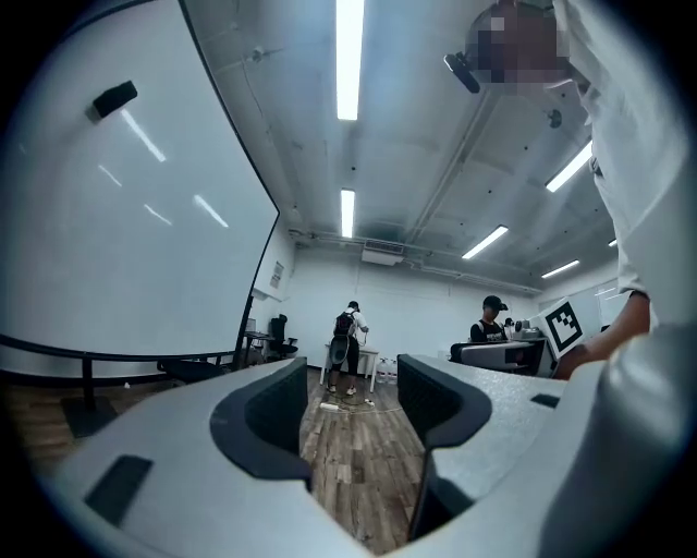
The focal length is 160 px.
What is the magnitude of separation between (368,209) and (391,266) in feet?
6.155

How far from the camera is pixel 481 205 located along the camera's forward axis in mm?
2788

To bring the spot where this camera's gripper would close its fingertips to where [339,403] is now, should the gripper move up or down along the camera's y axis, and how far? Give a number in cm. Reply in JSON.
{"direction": "down", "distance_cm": 181.8}

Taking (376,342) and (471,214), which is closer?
(471,214)

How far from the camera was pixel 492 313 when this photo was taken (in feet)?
4.672

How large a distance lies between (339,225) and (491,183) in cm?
339.4

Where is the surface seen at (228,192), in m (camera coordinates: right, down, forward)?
(-0.560, -0.391, 0.602)

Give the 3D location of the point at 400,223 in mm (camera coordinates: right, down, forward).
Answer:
(1161, -1267, 3688)

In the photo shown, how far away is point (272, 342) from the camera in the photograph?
3626 millimetres

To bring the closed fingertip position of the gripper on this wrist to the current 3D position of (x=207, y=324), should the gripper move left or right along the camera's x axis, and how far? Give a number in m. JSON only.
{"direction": "left", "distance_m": 0.660}

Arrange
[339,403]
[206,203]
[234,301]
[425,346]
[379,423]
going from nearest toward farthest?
[206,203] < [234,301] < [379,423] < [339,403] < [425,346]

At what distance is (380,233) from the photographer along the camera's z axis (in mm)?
4145

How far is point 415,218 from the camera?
344.1 centimetres

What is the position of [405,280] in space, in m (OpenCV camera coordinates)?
(1.549, 0.081, 4.522)

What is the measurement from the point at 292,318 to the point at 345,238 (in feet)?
8.227

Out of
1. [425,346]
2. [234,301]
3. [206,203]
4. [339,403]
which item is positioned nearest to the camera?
[206,203]

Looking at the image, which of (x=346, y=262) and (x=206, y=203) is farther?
(x=346, y=262)

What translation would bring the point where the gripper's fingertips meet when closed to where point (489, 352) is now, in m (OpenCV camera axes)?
(0.171, 0.044, 0.055)

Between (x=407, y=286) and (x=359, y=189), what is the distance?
2.864m

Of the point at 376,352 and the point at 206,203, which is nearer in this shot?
the point at 206,203

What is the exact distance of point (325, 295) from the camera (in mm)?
4333

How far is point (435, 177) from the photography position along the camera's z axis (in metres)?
2.384

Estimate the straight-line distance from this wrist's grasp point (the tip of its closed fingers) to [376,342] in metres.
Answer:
4.230

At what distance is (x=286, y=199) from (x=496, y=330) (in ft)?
12.481

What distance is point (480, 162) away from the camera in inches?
77.67

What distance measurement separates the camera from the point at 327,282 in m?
4.449

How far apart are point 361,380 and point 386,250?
3103 mm
